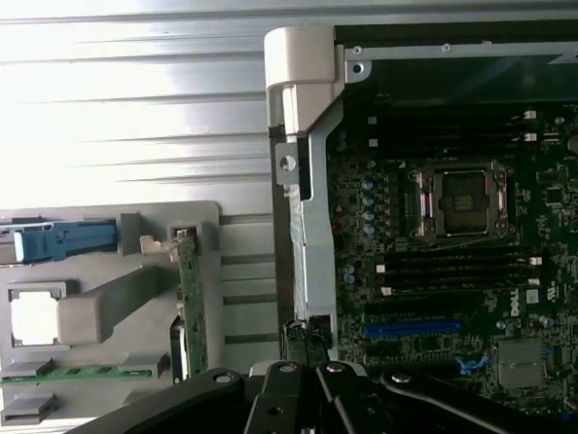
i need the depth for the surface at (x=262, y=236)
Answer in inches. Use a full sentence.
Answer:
The distance from the camera to the surface at (x=262, y=236) is 14.9 inches.
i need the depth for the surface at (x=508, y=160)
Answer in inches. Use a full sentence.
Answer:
The distance from the camera to the surface at (x=508, y=160) is 14.4 inches.
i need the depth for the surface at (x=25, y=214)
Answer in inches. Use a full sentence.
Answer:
The distance from the camera to the surface at (x=25, y=214) is 14.4 inches.
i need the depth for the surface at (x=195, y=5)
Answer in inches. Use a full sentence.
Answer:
The distance from the camera to the surface at (x=195, y=5) is 14.6 inches.
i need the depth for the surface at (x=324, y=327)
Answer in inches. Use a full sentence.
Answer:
The distance from the camera to the surface at (x=324, y=327) is 8.4 inches.
